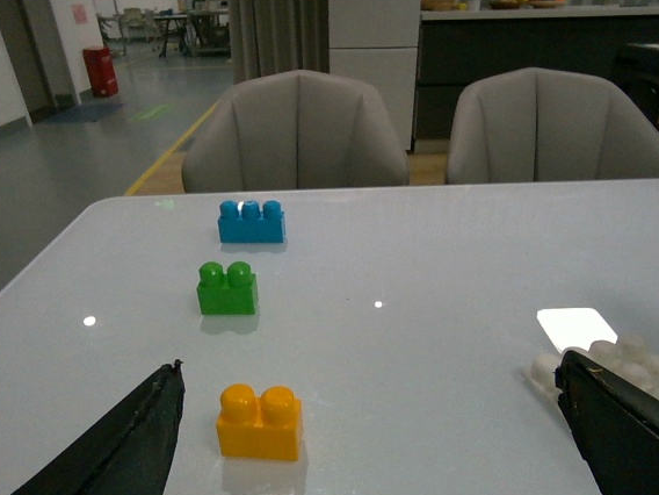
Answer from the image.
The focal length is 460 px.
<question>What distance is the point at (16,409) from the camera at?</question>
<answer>Around 16.6 inches</answer>
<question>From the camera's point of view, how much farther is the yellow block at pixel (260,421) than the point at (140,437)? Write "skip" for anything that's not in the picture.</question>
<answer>Around 10.8 inches</answer>
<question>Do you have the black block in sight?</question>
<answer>No</answer>
